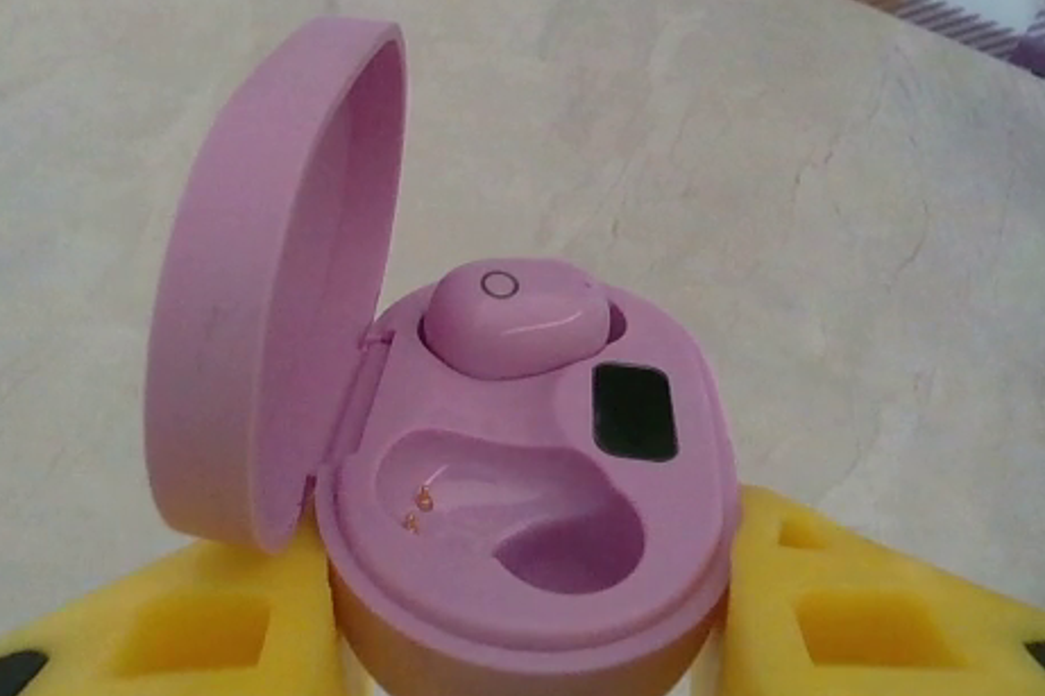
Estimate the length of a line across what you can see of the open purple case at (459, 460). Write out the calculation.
Physical size ≈ 5.4 cm
Edges: (191, 180), (672, 683)
Apparent size = √((672 − 191)² + (683 − 180)²) = 696 px
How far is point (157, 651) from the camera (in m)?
0.066
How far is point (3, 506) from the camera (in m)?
0.281
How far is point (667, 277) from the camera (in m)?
0.398
